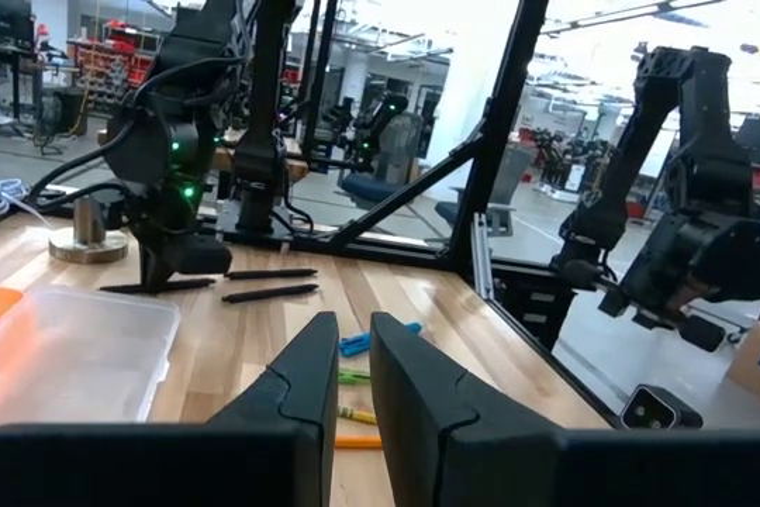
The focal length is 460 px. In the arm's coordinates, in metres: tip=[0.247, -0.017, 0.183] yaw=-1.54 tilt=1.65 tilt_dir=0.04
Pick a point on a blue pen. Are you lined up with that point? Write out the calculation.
Blue pen: pixel (352, 345)
Going straight down, the gripper lands: below the image
Error right in the image: about 0.055 m
Error up in the image: about 0.346 m
Image right, in the arm's axes = (cos(yaw), sin(yaw)) = (cos(-1.54), sin(-1.54)) = (0.031, -1.000)
Image up, in the arm's axes = (-sin(yaw), cos(yaw)) = (1.000, 0.031)
Move = error right * image right + error up * image up = 0.055 * (0.031, -1.000) + 0.346 * (1.000, 0.031) = (0.348, -0.044) m
New position = tip + move = (0.247, -0.017) + (0.348, -0.044) = (0.595, -0.061) m
Distance to move = sqrt(0.348^2 + (-0.044)^2) = 0.351 m
Lined up (within 0.02 m)? 0.351 >= 0.02, so no
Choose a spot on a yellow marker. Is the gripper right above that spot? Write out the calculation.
Yellow marker: pixel (352, 414)
Going straight down, the gripper lands: below the image
Error right in the image: about 0.049 m
Error up in the image: about 0.235 m
Image right, in the arm's axes = (cos(yaw), sin(yaw)) = (cos(-1.54), sin(-1.54)) = (0.031, -1.000)
Image up, in the arm's axes = (-sin(yaw), cos(yaw)) = (1.000, 0.031)
Move = error right * image right + error up * image up = 0.049 * (0.031, -1.000) + 0.235 * (1.000, 0.031) = (0.237, -0.042) m
New position = tip + move = (0.247, -0.017) + (0.237, -0.042) = (0.484, -0.059) m
Distance to move = sqrt(0.237^2 + (-0.042)^2) = 0.241 m
Lined up (within 0.02 m)? 0.241 >= 0.02, so no
